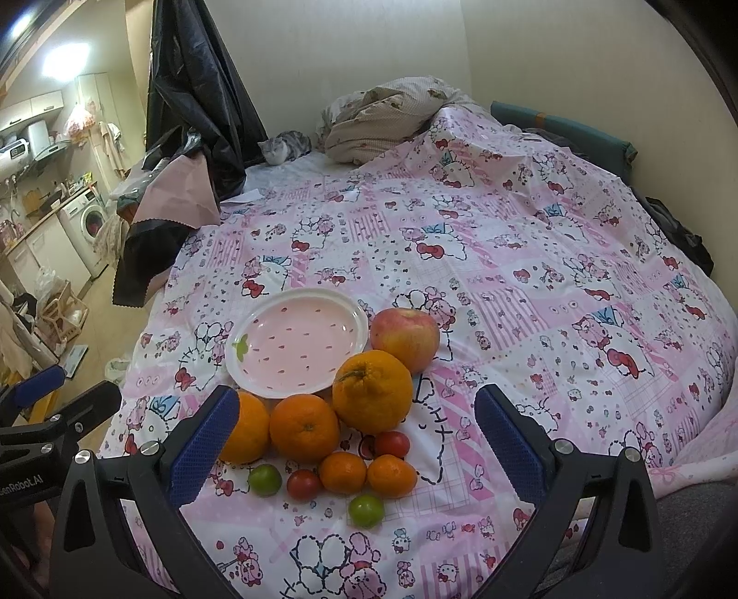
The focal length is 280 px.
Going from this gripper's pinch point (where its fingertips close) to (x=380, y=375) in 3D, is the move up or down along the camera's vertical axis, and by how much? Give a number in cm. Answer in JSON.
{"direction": "down", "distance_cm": 2.5}

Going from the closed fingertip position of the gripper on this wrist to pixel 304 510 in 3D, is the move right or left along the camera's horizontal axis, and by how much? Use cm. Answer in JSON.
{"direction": "left", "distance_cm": 5.3}

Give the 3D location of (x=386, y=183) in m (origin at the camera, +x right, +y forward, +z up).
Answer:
(0.083, 0.754, 0.351)

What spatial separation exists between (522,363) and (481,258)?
216 millimetres

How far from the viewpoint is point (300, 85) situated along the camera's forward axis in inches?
46.90

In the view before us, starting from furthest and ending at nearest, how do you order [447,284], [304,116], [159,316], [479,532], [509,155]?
[304,116], [509,155], [159,316], [447,284], [479,532]

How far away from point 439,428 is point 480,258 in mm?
308

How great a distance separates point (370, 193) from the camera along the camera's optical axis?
27.78 inches

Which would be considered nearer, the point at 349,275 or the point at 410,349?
the point at 410,349

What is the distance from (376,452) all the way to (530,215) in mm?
596

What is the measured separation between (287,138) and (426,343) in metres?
1.381

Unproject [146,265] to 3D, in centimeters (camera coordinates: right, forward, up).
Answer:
(-48.9, 52.1, 9.4)

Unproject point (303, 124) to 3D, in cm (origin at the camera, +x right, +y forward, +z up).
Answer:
(-30.0, 133.0, 101.6)

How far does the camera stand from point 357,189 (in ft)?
2.408

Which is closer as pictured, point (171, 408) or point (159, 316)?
point (171, 408)

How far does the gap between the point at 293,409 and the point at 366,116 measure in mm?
938

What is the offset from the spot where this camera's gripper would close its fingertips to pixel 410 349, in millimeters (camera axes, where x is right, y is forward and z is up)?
(55, 168, -9)

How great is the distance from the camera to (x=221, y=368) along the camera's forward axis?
36.3 centimetres

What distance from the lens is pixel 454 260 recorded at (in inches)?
17.98

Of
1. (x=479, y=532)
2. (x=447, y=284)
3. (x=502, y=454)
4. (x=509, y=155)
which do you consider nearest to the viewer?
(x=502, y=454)

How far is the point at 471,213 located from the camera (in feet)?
1.906

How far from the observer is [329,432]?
0.238 m

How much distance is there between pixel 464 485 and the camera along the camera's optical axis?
0.710ft

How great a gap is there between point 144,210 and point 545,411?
0.791 m

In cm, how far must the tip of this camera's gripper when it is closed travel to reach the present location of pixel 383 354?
15.1

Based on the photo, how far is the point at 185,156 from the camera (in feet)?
2.214

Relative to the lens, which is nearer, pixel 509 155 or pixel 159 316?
pixel 159 316
